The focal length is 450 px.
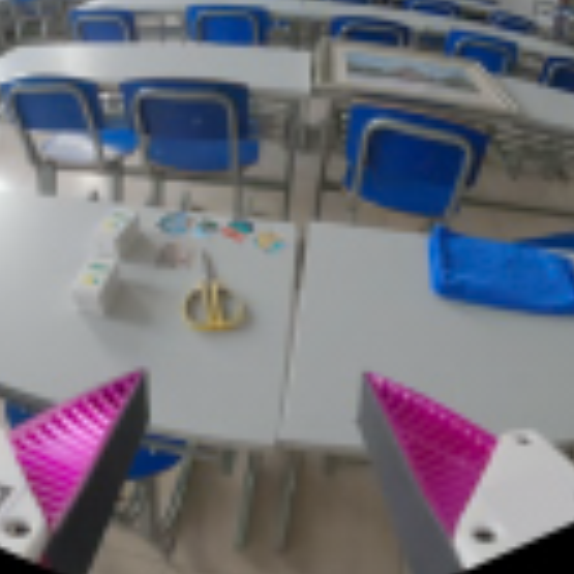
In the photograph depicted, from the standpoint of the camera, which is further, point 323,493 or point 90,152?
point 90,152

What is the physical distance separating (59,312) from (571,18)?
5.740 meters

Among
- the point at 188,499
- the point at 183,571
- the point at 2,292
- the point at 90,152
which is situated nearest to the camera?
the point at 2,292

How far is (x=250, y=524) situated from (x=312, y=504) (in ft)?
0.601

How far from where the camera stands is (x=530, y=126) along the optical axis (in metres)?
1.201

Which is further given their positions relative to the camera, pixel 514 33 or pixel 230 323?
pixel 514 33

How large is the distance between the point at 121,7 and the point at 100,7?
0.430 ft

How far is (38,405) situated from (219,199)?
1686mm

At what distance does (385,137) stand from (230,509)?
110.1cm

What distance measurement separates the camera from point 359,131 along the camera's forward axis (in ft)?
3.738

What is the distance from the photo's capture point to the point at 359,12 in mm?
2011

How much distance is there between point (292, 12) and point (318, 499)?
2062 mm

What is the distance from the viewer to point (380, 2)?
8.184 ft

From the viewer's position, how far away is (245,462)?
1.267 meters

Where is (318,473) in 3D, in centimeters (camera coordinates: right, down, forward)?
(9.7, 55.7, 126.1)

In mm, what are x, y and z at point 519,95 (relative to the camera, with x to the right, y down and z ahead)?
(833, -628, 1333)

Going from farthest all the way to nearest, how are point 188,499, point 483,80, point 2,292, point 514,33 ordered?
point 514,33
point 483,80
point 188,499
point 2,292

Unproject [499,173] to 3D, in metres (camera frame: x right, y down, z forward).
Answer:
(1.311, -0.643, 2.498)

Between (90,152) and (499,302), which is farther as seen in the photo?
(90,152)

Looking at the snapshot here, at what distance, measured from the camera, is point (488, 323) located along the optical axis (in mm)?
639

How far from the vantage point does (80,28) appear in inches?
71.03

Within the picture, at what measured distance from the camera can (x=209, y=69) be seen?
1260 mm

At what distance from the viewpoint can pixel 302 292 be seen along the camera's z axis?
2.179 ft
